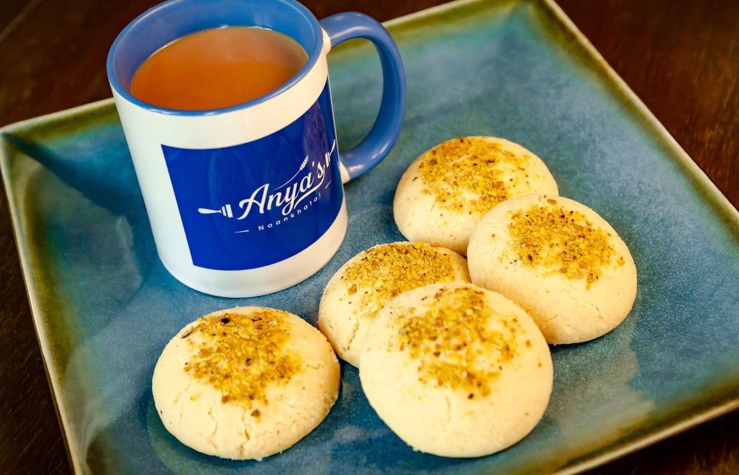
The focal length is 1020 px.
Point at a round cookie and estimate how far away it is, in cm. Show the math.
Pixel: (456, 369)
Edge pixels: (365, 341), (549, 399)
Size in pixels = sqrt((549 - 365)**2 + (399 - 341)**2) = 193 px
Real size ~ 6.3 cm
Distance from the camera = focal length * real size / size in pixels = 1020 * 6.3 / 193 = 33.3 cm
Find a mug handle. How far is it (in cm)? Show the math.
Pixel: (390, 88)
Edge pixels: (362, 13), (378, 162)
Size in pixels = sqrt((378 - 362)**2 + (162 - 13)**2) = 150 px
Real size ~ 6.3 cm
Distance from the camera = focal length * real size / size in pixels = 1020 * 6.3 / 150 = 42.8 cm
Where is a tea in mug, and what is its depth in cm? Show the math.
Pixel: (217, 69)
Edge pixels: (130, 86), (305, 51)
Size in pixels = sqrt((305 - 130)**2 + (86 - 51)**2) = 178 px
Real size ~ 6.7 cm
Distance from the camera = focal length * real size / size in pixels = 1020 * 6.7 / 178 = 38.4 cm
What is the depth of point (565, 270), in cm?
36.3
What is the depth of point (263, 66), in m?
0.387
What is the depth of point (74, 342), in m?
0.390
